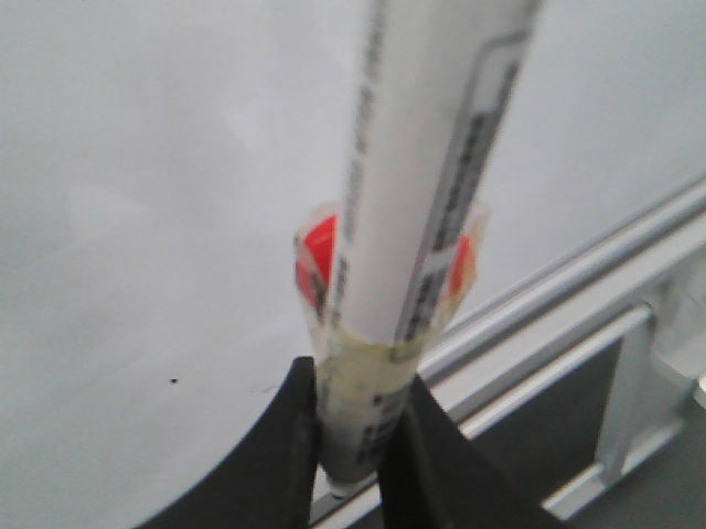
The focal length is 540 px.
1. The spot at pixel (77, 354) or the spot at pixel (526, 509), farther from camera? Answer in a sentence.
My answer is the spot at pixel (77, 354).
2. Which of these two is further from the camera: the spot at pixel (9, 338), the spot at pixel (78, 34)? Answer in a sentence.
I'd go with the spot at pixel (9, 338).
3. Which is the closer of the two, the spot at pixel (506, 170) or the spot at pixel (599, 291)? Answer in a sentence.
The spot at pixel (506, 170) is nearer the lens.
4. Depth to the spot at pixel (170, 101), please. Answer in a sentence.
I'd say 11.5 centimeters.
